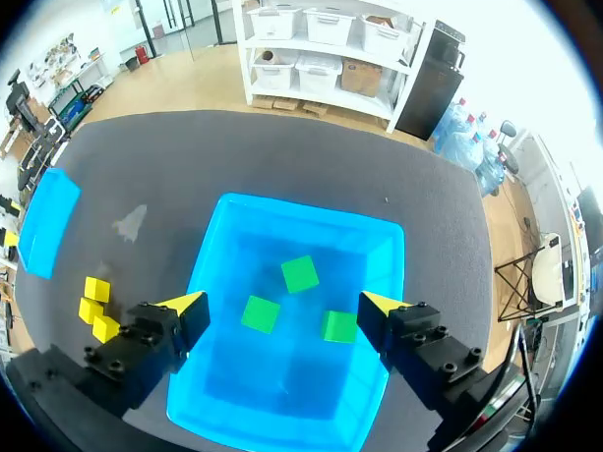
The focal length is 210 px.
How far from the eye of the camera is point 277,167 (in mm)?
279

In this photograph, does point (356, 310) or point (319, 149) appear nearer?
point (356, 310)

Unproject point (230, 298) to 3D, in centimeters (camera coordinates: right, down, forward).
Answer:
(-7.4, 7.7, 20.3)

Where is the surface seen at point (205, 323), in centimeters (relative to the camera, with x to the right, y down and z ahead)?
(-5.2, 5.4, 9.5)

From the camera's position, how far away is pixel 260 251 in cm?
22.5

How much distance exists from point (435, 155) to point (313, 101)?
1293mm

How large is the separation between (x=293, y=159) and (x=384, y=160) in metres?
0.140

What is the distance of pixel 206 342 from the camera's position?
6.78 inches

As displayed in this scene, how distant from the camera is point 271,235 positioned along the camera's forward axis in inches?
8.80

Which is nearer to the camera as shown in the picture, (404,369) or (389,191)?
(404,369)

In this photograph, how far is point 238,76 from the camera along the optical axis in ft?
5.096

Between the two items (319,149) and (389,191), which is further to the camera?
(319,149)

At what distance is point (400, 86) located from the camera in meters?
1.067

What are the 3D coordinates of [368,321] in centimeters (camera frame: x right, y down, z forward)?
(3.7, 5.2, 10.0)

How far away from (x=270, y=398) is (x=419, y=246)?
257 millimetres

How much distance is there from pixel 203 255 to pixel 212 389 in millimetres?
157

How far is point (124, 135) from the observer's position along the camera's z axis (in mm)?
313

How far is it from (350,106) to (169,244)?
4.546 feet

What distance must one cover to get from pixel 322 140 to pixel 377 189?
0.374 ft

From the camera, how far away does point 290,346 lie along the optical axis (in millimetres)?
188

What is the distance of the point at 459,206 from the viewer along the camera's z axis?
27.2cm

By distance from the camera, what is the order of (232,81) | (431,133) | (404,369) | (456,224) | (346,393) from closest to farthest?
(404,369)
(346,393)
(456,224)
(431,133)
(232,81)

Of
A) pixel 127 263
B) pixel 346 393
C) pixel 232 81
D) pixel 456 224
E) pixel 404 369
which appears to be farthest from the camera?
pixel 232 81
